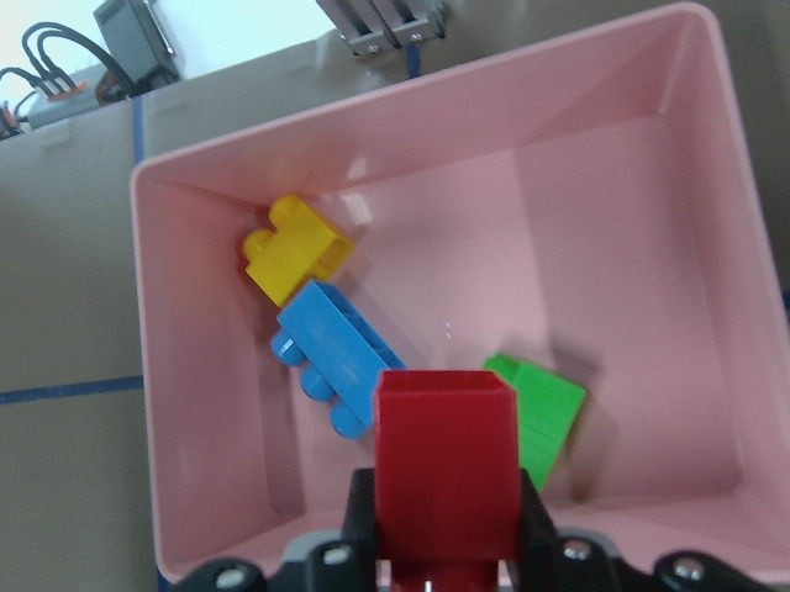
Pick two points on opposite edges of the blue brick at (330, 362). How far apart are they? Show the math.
True size ≈ 5.9 cm
Edges: (302, 387), (370, 328)
Size in the image = √((370 - 302)² + (387 - 328)²) = 90 px
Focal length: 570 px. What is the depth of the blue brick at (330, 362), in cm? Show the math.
Distance = focal length × true size / size in the image = 570 × 5.9 / 90 = 37.4 cm
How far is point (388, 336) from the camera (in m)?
0.391
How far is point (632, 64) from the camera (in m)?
0.291
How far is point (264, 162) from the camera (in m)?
0.356
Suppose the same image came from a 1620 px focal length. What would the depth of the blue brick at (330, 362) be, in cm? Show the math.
Distance = focal length × true size / size in the image = 1620 × 5.9 / 90 = 106.2 cm
